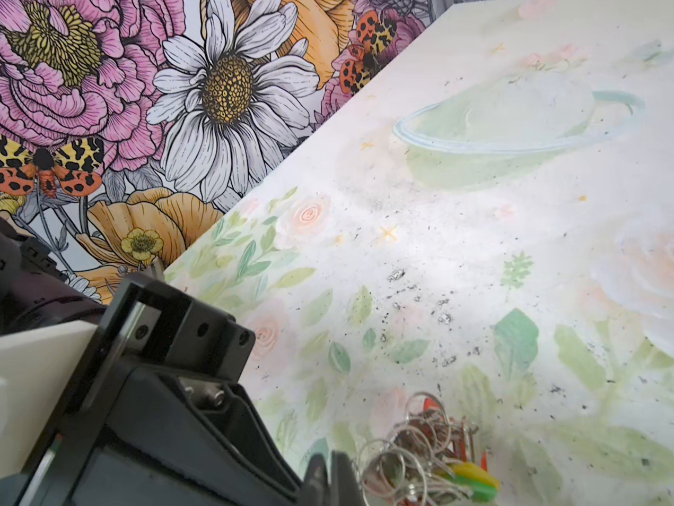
**I'd like the distance from the camera to the spot at <111, 118>.
a: 0.54 m
b: 0.27 m**
a

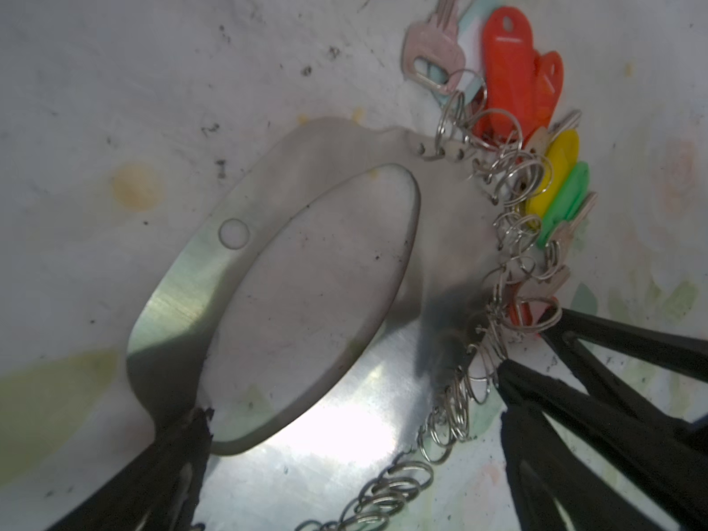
**I'd like the distance from the camera to the spot at <567, 177>.
a: 0.28 m
b: 0.14 m**
b

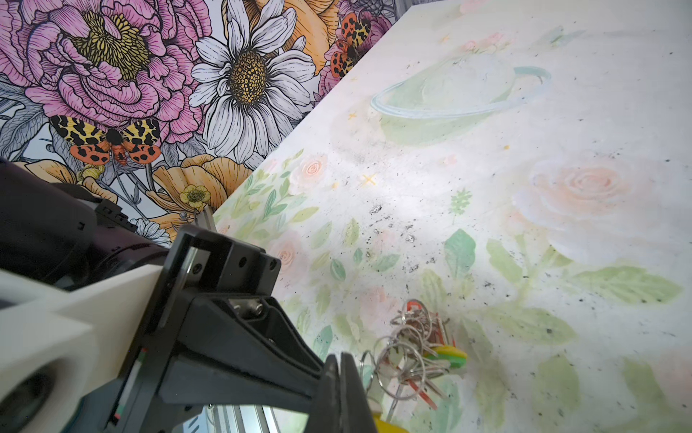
**I'd like the distance from the camera to the spot at <573, 44>.
a: 0.08 m
b: 0.04 m
c: 0.31 m
d: 0.16 m**
c

